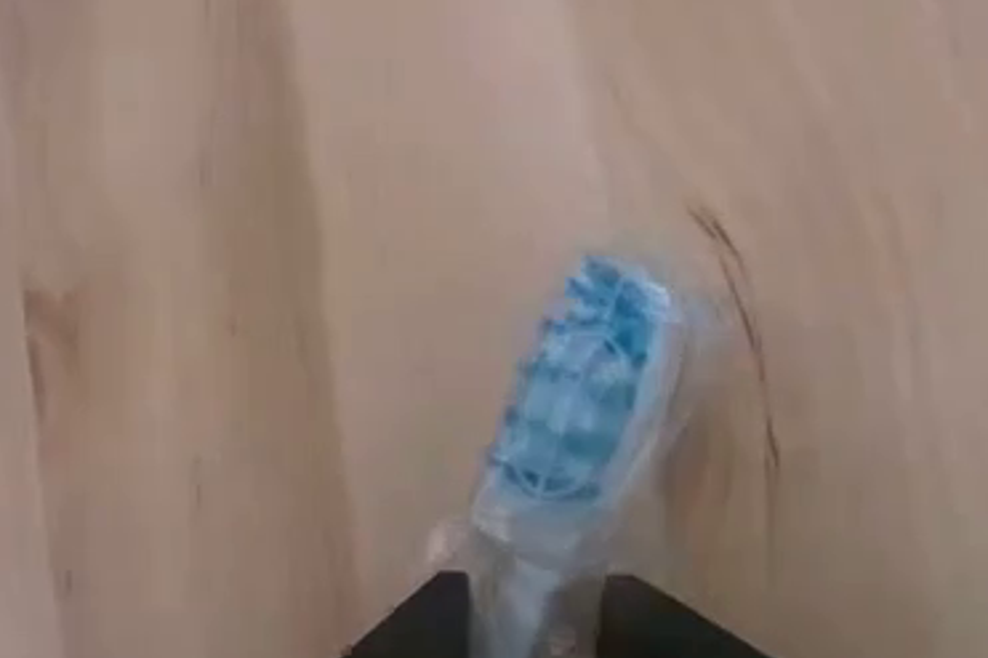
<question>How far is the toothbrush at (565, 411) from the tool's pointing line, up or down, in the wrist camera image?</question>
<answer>Up 2.8cm</answer>
